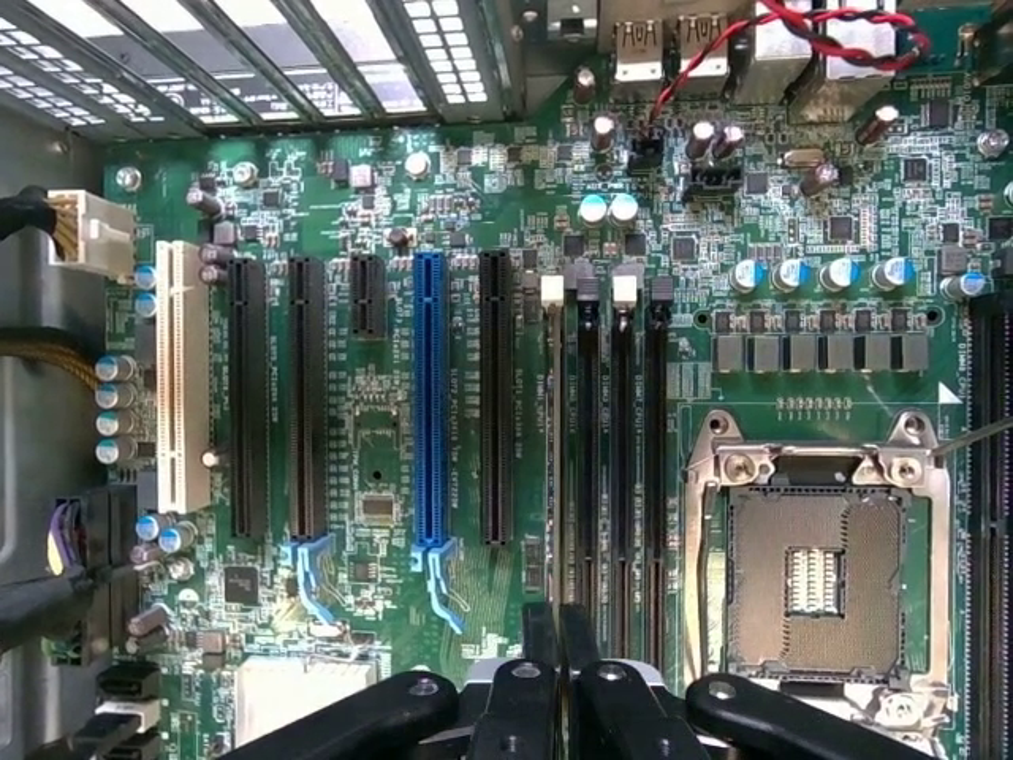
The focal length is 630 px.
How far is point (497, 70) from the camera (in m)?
0.166
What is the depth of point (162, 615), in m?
0.210
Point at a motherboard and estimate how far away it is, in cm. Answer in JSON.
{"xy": [445, 379], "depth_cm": 19.7}
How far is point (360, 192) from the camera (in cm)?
20.3
